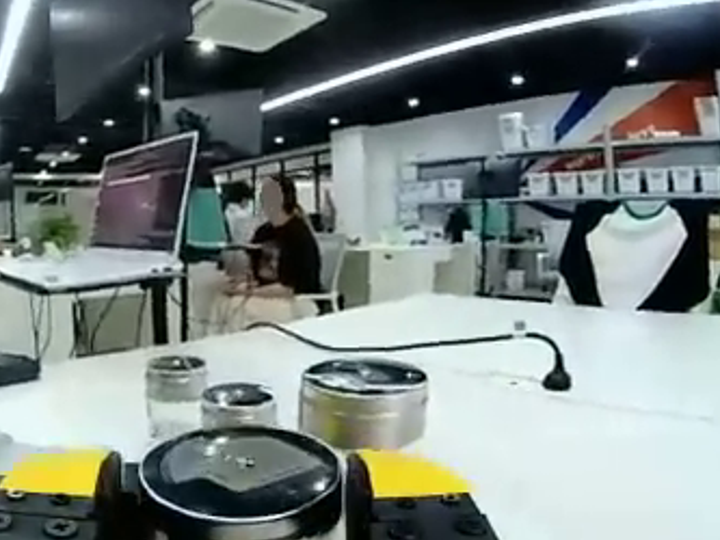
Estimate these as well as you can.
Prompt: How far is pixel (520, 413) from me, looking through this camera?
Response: about 44 cm

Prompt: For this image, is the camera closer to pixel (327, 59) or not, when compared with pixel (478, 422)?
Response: no

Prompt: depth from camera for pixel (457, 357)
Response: about 65 cm

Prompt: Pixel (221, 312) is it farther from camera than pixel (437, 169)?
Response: no

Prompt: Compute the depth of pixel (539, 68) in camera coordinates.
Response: about 496 cm

